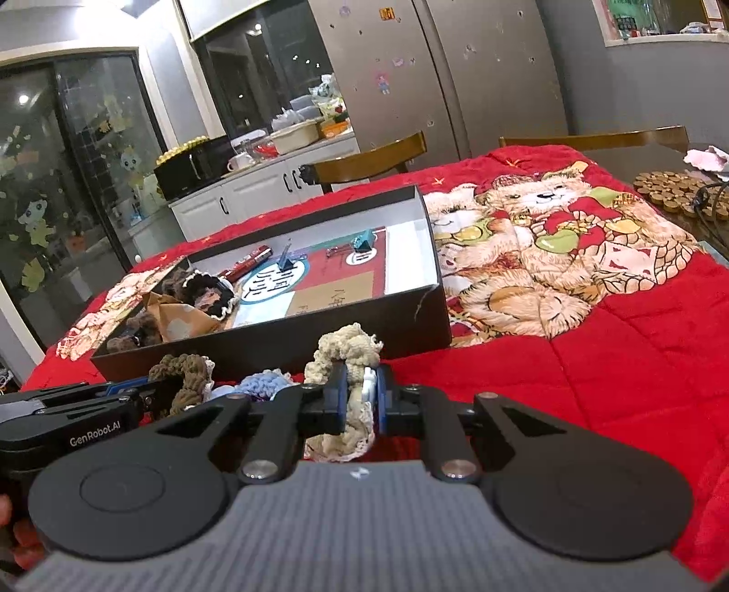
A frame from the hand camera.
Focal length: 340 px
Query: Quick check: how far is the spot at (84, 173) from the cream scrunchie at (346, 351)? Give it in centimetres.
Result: 213.8 cm
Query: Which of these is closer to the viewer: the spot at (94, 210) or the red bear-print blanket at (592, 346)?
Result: the red bear-print blanket at (592, 346)
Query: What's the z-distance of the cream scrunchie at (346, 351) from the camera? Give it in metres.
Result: 0.150 m
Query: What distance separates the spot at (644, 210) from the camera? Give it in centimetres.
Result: 22.6 cm
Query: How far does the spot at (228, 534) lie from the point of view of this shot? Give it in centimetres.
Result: 3.7 cm
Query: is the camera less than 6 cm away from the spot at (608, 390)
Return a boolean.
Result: false
